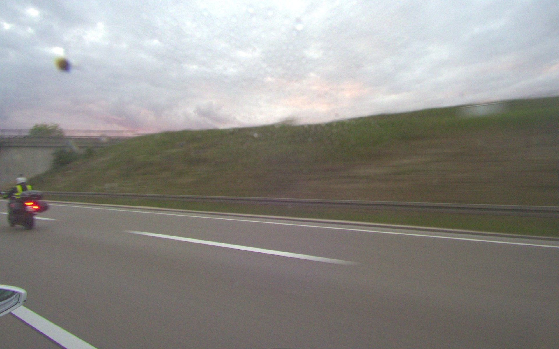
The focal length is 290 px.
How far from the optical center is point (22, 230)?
8777 mm

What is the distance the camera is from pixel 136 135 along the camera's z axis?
137ft

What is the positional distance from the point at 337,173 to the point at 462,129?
738cm

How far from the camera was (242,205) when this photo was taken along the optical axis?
1497 centimetres

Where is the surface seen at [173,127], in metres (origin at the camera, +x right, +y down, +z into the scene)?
(-13.22, -6.23, 35.47)

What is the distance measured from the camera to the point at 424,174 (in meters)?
13.8

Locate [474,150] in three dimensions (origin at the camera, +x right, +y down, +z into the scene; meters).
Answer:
(9.66, -1.41, 14.20)

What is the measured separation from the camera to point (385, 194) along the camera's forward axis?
13.4 metres

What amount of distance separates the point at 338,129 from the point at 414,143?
5739 millimetres

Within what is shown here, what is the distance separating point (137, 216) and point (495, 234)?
1277cm

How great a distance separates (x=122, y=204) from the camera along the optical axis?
18.6 metres

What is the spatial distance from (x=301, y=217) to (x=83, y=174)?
3012 cm

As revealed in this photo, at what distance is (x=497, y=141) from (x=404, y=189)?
18.6 ft

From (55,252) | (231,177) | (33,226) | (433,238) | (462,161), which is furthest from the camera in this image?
(231,177)

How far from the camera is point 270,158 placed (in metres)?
20.5

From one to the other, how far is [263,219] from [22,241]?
7257 mm

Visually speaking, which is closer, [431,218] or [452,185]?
[431,218]

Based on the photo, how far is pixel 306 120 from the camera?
24.8 m

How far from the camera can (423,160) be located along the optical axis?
14.7 meters

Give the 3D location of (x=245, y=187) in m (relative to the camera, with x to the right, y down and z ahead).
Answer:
(-2.18, 0.47, 18.05)

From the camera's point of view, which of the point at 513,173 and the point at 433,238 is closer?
the point at 433,238

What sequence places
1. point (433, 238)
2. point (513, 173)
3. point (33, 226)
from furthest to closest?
point (513, 173) → point (33, 226) → point (433, 238)
